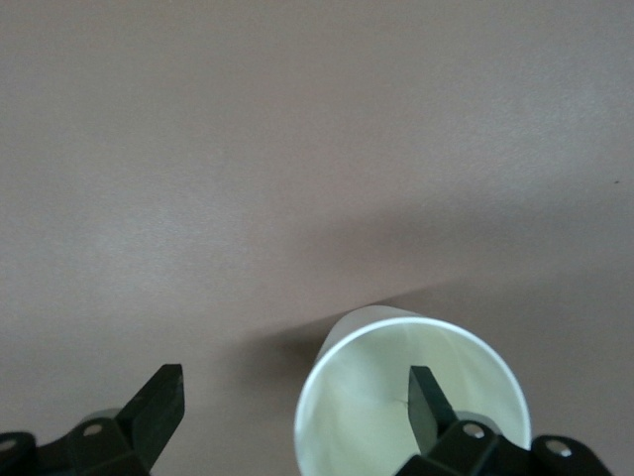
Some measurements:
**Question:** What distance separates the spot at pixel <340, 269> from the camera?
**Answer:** The depth of the spot at pixel <340, 269> is 20.5 centimetres.

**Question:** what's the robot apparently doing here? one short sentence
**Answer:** It seems to be picking up or placing a cup, with one gripper finger inside the rim.

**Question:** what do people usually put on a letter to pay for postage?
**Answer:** A stamp

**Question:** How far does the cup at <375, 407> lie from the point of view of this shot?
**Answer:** The camera is separated from the cup at <375, 407> by 20.0 centimetres.

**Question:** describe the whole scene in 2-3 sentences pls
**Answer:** A white, round, open-topped container like a cup sits on a plain greyish surface, near the bottom of the view. Two black gripper fingers come in from the bottom edge, one of them overlapping the container's opening. The rest of the surface is mostly bare, with soft shadows around the container.

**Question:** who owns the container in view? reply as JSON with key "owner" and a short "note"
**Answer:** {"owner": null, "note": "can't tell from the photo"}

